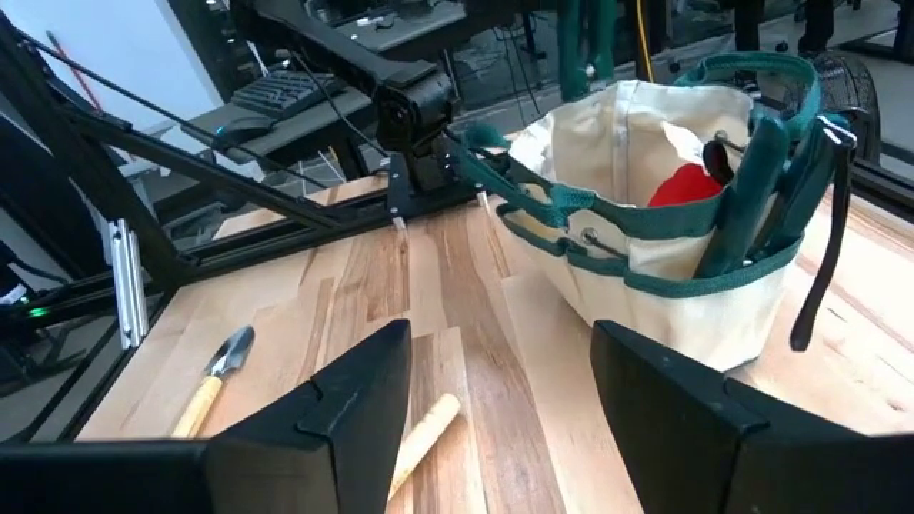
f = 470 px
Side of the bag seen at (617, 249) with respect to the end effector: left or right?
Right
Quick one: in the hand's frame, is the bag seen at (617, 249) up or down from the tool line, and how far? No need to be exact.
3 cm down
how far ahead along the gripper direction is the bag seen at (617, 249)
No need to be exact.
Roughly 14 cm
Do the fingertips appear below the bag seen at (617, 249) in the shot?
Yes
